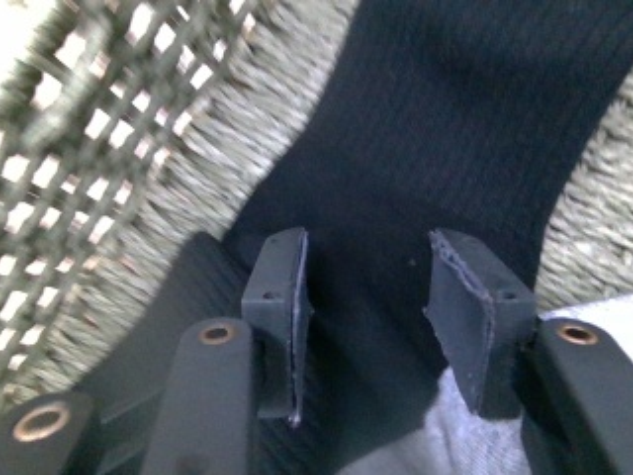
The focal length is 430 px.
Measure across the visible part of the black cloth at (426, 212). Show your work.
Real size ≈ 7.2 cm
Edge pixels: (299, 138), (535, 275)
Size in the image = √((535 - 299)² + (275 - 138)²) = 273 px
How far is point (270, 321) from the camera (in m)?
0.073
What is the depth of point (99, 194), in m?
0.123
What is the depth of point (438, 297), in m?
0.095
